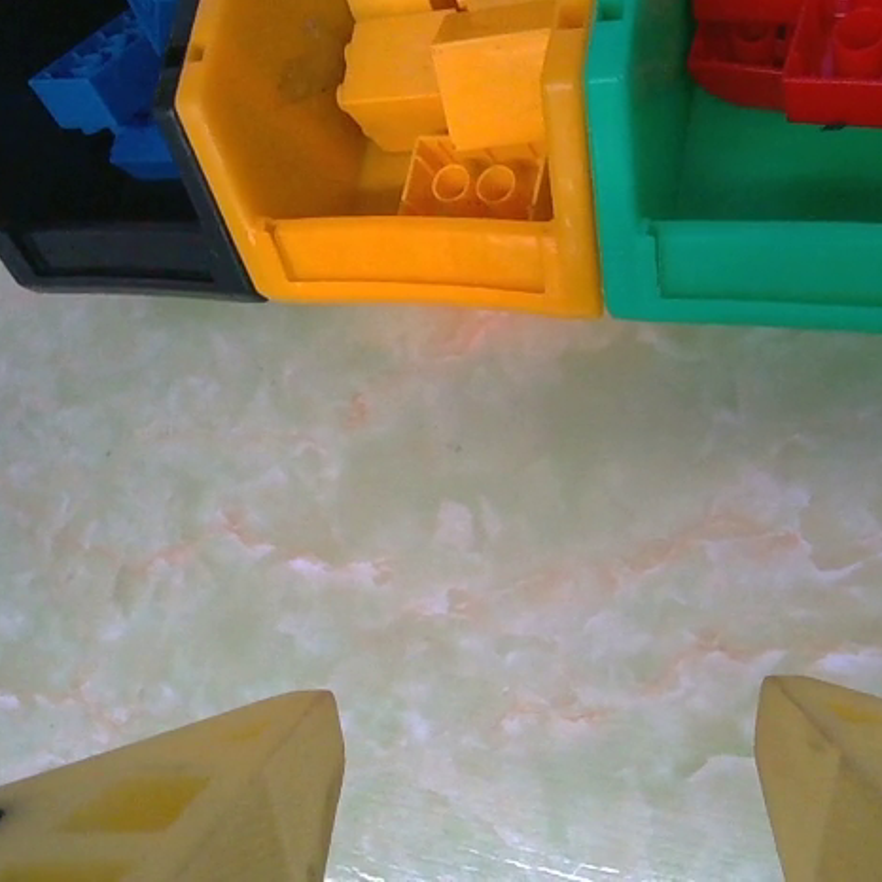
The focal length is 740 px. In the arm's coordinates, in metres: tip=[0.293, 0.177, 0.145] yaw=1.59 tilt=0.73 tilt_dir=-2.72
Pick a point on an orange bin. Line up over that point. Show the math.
Orange bin: pixel (277, 29)
Where the gripper would land: (700, 648)
Error right in the picture ≈ -0.106 m
Error up in the picture ≈ 0.190 m
Picture right, in the arm's axes = (cos(yaw), sin(yaw)) = (cos(1.59), sin(1.59)) = (-0.019, 1.000)
Picture up, in the arm's axes = (-sin(yaw), cos(yaw)) = (-1.000, -0.019)
Move = error right × picture right + error up × picture up = -0.106 × (-0.019, 1.000) + 0.190 × (-1.000, -0.019) = (-0.188, -0.110) m
Goal = tip + move = (0.293, 0.177) + (-0.188, -0.110) = (0.105, 0.067) m
Distance to move = √((-0.188)² + (-0.110)²) = 0.218 m
Lined up before the move (within 0.02 m)? 0.218 ≥ 0.02, so no
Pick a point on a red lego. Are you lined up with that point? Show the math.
Red lego: pixel (824, 48)
Where the gripper would land: (700, 648)
Error right in the picture ≈ 0.050 m
Error up in the picture ≈ 0.149 m
Picture right, in the arm's axes = (cos(yaw), sin(yaw)) = (cos(1.59), sin(1.59)) = (-0.019, 1.000)
Picture up, in the arm's axes = (-sin(yaw), cos(yaw)) = (-1.000, -0.019)
Move = error right × picture right + error up × picture up = 0.050 × (-0.019, 1.000) + 0.149 × (-1.000, -0.019) = (-0.150, 0.047) m
Goal = tip + move = (0.293, 0.177) + (-0.150, 0.047) = (0.143, 0.224) m
Distance to move = √((-0.150)² + 0.047²) = 0.157 m
Lined up (within 0.02 m)? 0.157 ≥ 0.02, so no
